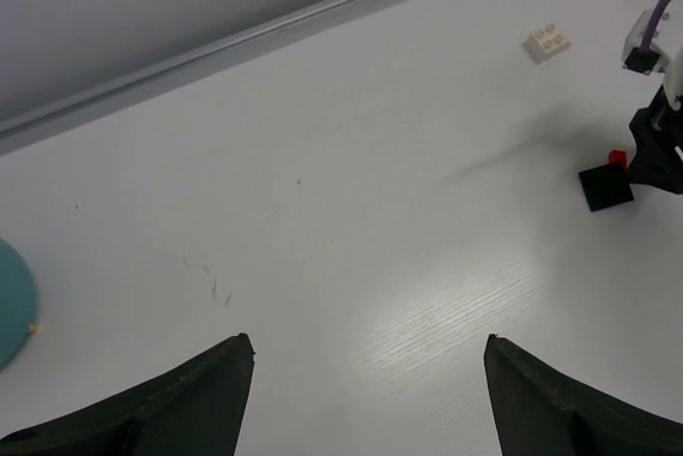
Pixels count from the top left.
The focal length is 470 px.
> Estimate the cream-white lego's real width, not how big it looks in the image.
Roughly 5.0 centimeters
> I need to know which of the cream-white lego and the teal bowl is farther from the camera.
The cream-white lego
